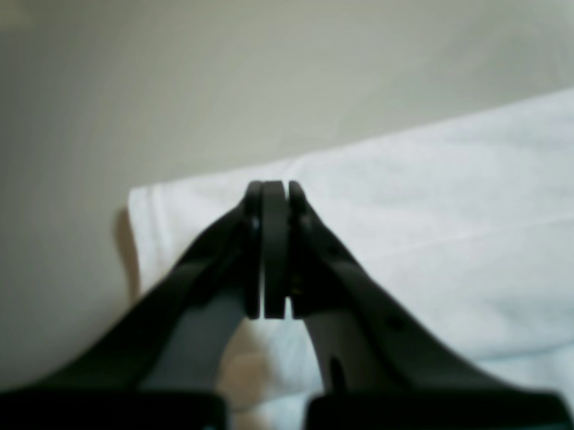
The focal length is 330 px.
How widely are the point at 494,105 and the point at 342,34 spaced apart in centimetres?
10.5

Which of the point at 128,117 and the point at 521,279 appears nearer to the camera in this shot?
the point at 521,279

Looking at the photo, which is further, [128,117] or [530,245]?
[128,117]

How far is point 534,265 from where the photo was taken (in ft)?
0.499

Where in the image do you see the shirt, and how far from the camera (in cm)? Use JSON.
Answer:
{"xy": [481, 208], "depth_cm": 16.6}

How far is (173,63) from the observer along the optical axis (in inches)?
9.26

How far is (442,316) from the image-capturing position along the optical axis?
0.153m

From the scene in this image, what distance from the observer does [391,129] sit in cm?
19.0

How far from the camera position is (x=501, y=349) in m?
0.146

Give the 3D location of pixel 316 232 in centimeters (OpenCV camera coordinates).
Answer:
(0.8, 0.5, 9.5)

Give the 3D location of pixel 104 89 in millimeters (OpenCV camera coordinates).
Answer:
(-136, -94, 236)

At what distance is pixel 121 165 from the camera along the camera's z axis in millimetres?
220

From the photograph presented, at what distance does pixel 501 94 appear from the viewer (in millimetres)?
181

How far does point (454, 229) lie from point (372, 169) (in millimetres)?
51

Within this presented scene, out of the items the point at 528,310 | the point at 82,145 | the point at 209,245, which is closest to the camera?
the point at 209,245

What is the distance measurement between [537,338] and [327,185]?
4.67 inches

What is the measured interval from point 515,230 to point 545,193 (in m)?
0.024

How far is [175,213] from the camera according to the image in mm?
193
